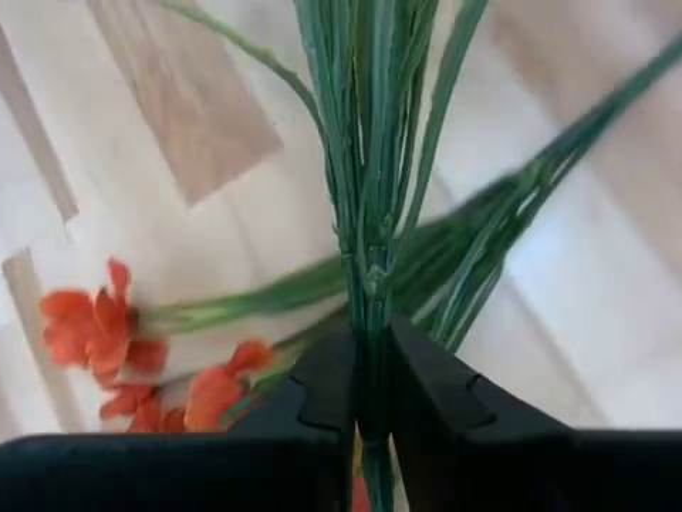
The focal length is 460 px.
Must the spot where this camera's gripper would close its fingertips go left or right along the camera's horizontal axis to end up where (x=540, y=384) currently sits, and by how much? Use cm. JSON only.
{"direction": "right", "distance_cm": 6.0}

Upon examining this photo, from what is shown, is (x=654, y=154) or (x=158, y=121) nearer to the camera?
(x=654, y=154)

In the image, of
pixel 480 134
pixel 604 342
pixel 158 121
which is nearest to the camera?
pixel 604 342

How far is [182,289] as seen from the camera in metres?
0.18

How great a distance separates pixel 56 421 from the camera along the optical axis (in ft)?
0.59

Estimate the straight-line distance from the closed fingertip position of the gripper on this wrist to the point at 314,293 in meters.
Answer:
0.06

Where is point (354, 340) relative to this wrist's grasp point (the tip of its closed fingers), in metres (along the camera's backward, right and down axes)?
(0.019, -0.004, -0.003)

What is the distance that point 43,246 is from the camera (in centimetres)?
19.9

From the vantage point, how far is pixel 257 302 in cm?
17.5

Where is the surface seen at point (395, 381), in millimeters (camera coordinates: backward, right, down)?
(-91, 11, 25)

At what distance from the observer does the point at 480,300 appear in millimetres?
160

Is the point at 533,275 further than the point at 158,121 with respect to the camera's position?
No

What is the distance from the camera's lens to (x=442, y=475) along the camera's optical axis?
0.07 meters

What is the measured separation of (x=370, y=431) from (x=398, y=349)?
0.02 metres

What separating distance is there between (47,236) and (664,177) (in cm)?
24.5

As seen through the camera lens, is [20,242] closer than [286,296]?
No

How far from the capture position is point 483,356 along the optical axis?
0.518 feet

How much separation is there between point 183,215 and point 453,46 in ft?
0.42

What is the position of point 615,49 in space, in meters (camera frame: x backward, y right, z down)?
(-0.170, 0.100, -0.075)

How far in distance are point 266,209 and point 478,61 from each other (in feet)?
0.33

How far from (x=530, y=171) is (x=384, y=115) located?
3.67 inches

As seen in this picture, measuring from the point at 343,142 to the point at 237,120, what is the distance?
0.369 ft

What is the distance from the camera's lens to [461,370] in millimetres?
76

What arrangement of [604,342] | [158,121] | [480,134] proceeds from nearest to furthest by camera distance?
[604,342] < [480,134] < [158,121]

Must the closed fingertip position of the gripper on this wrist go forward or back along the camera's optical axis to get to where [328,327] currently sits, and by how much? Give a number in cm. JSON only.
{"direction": "forward", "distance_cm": 5.8}

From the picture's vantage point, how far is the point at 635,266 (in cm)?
15.5

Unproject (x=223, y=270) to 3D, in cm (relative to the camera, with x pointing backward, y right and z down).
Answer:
(-18.1, -4.7, 0.6)
